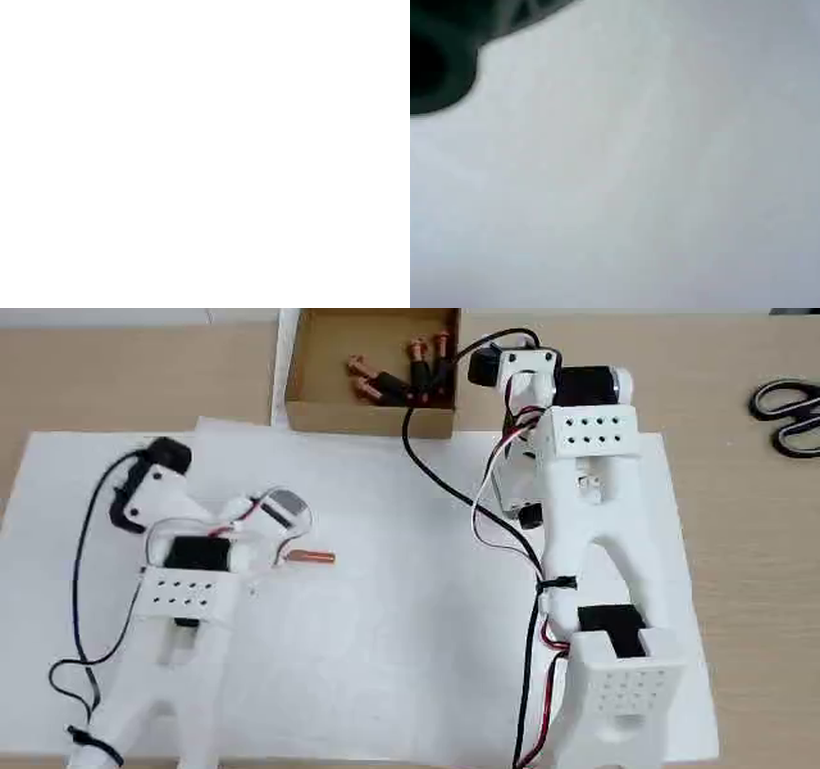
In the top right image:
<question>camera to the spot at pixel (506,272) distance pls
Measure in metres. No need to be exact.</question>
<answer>0.22 metres</answer>
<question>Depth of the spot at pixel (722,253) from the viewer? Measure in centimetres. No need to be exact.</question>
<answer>22 centimetres</answer>
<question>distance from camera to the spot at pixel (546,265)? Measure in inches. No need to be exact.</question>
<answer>9 inches</answer>
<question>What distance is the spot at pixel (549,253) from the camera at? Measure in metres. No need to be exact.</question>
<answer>0.22 metres</answer>
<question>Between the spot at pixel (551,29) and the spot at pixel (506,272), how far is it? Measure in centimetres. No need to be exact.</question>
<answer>12 centimetres</answer>
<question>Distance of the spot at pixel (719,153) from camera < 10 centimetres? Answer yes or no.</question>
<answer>No</answer>
